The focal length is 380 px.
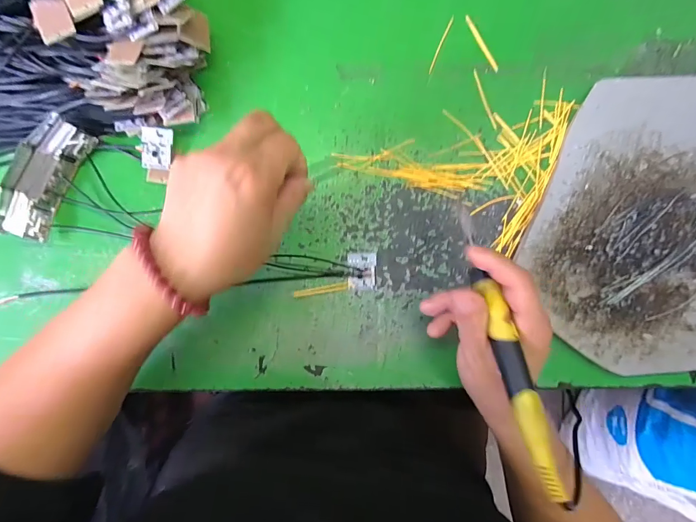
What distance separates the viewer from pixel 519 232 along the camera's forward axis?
333 mm

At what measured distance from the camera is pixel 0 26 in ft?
1.015

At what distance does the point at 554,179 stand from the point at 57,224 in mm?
424

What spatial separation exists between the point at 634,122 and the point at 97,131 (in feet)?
1.504

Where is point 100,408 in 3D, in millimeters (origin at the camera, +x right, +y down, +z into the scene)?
(-157, 94, 247)

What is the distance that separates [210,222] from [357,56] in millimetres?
217

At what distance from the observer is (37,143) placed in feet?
1.040

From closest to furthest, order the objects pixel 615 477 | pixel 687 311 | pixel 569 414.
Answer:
pixel 687 311, pixel 615 477, pixel 569 414

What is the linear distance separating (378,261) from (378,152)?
95 mm

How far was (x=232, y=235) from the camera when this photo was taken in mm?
221

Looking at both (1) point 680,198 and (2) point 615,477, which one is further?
(2) point 615,477

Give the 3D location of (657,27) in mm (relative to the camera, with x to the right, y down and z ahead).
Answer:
(286, -215, 349)

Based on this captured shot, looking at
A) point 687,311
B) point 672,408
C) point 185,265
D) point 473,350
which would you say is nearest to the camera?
point 185,265

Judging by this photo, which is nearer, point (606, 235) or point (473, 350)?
point (473, 350)

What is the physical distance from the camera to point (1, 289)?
1.091 ft

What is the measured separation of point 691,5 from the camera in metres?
0.351

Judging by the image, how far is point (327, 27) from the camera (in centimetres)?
34.6

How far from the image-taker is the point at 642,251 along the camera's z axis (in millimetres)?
321

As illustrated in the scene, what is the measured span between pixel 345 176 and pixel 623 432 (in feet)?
2.652

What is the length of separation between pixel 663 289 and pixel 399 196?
24.2cm

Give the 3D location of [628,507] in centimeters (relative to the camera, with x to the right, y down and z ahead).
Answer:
(74.6, 65.5, 97.2)

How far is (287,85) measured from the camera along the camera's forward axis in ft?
1.123

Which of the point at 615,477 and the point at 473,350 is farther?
the point at 615,477
